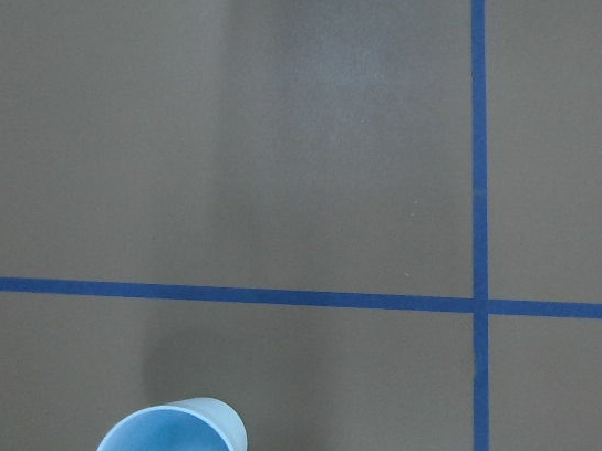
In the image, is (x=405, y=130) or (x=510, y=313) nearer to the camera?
(x=510, y=313)

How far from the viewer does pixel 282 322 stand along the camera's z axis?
13.73 inches

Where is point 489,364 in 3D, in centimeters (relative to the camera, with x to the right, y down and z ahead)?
(12.6, 9.2, 33.7)

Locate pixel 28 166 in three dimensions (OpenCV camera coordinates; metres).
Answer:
(-0.199, -0.043, 0.376)

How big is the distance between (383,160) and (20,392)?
0.979 feet

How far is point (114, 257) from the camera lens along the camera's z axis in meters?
0.362

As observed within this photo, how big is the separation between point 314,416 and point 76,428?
16.1cm

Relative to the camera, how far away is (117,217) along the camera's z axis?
1.201 feet

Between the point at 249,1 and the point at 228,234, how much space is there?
0.583 ft

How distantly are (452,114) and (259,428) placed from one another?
0.255 m

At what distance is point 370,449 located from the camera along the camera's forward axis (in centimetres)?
33.3

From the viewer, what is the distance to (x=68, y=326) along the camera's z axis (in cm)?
35.6

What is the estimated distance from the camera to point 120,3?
39.2cm

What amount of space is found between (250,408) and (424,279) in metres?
0.146

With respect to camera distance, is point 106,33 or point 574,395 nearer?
point 574,395

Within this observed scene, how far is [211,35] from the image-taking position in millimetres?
383

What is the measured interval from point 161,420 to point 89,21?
0.973 ft

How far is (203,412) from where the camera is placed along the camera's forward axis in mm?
272

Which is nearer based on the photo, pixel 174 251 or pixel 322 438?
pixel 322 438

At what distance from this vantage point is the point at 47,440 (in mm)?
345

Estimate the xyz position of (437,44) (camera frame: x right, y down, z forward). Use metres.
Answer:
(0.100, -0.132, 0.372)
